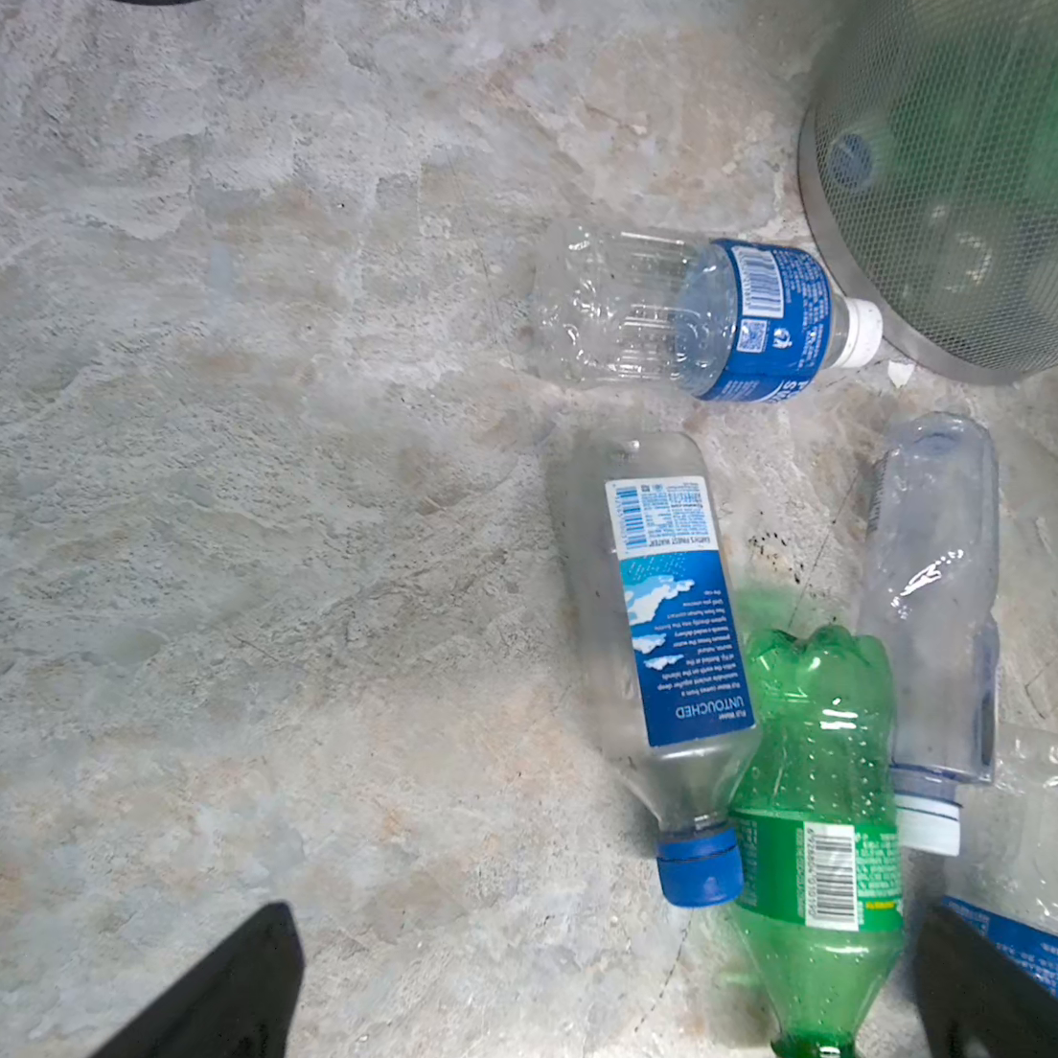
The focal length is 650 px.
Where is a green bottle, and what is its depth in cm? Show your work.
Location: (814, 798)
Opposite edges: (745, 876), (899, 870)
Size in the image = sqrt((899 - 745)**2 + (876 - 870)**2) = 154 px
True size ~ 5.4 cm
Depth = focal length * true size / size in the image = 650 * 5.4 / 154 = 22.8 cm
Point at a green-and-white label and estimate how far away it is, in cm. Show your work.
Location: (820, 870)
Opposite edges: (743, 867), (900, 880)
Size in the image = sqrt((900 - 743)**2 + (880 - 867)**2) = 158 px
True size ~ 5.4 cm
Depth = focal length * true size / size in the image = 650 * 5.4 / 158 = 22.2 cm
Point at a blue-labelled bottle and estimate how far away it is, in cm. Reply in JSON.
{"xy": [648, 583], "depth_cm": 23.0}
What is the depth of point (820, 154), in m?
0.356
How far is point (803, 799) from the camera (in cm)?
23.0
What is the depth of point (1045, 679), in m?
0.349
